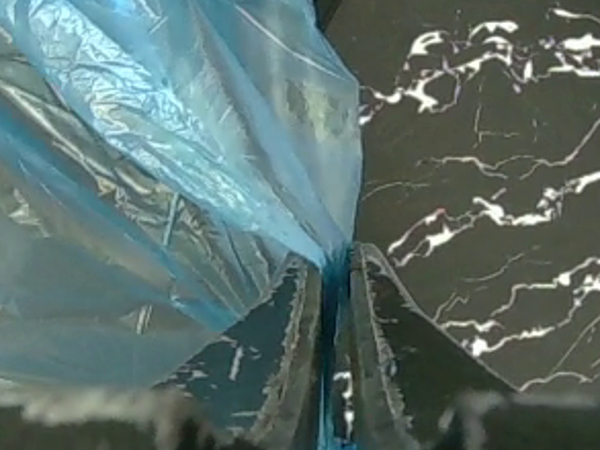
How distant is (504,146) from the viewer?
49.2 cm

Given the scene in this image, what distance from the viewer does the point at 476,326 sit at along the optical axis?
45.8 cm

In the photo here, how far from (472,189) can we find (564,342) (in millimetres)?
104

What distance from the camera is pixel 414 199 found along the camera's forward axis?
0.473 m

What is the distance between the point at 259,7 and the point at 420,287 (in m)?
0.318

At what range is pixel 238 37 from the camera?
0.161m

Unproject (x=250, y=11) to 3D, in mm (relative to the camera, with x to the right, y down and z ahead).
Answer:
(-10, -44, 162)

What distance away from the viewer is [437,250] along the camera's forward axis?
0.467 m

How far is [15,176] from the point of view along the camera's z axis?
21.3 centimetres

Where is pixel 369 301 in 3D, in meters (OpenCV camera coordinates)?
(0.010, 0.011, 0.113)

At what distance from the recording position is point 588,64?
517mm

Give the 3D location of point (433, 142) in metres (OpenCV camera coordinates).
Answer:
(0.082, -0.051, 0.485)

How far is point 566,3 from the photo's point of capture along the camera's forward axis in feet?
1.733

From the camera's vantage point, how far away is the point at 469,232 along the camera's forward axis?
0.473 m
